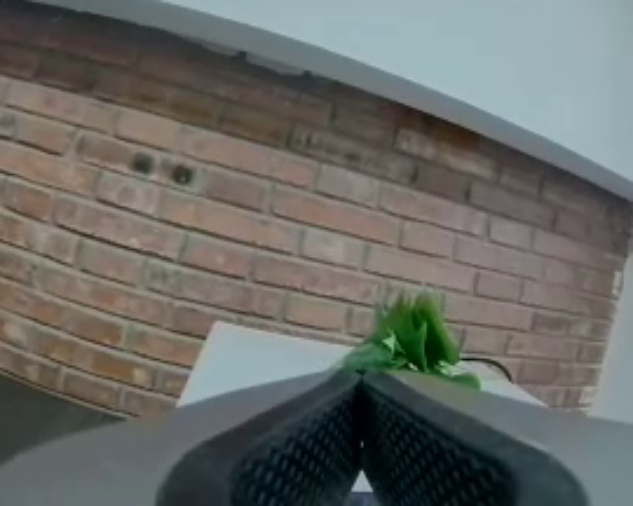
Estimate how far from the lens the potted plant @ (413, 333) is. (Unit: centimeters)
33.5cm

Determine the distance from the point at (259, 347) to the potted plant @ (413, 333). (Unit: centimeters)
19.4cm

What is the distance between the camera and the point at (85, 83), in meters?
0.529m

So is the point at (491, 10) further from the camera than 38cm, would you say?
yes

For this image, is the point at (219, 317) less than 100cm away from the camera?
yes

